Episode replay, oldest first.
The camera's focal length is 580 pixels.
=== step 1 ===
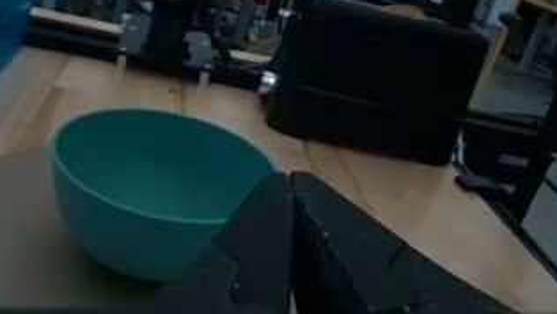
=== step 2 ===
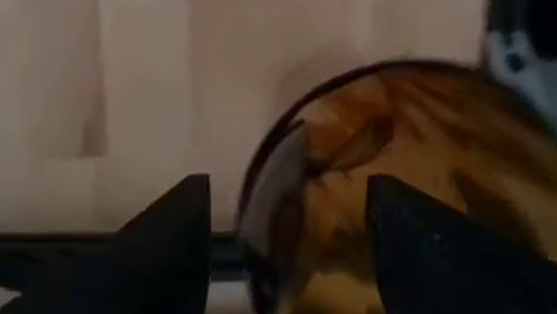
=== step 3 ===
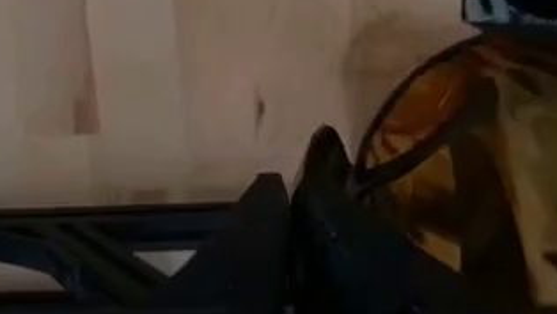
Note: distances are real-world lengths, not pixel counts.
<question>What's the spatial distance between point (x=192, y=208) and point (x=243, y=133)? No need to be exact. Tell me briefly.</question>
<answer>2 in</answer>
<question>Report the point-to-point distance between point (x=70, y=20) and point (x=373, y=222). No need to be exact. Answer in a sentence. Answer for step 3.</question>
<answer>I get 10 in.</answer>
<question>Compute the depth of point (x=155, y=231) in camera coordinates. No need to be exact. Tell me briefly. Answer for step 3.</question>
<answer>13 in or so.</answer>
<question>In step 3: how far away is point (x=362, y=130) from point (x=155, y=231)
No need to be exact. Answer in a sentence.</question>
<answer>It's about 5 in.</answer>
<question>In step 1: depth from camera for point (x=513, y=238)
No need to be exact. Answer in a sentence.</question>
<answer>That's 23 in.</answer>
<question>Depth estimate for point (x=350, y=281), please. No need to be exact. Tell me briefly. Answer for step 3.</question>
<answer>3 in or so.</answer>
